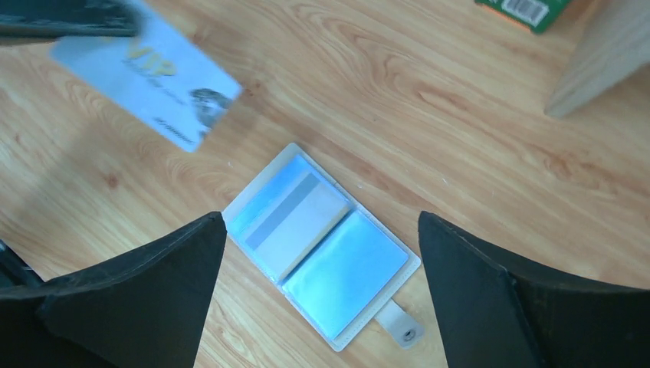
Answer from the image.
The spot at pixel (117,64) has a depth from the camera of 0.178 m.
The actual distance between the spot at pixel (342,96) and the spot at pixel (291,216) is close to 0.125 m.
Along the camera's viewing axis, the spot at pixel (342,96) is 0.318 m out.
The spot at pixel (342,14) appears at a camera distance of 0.336 m.
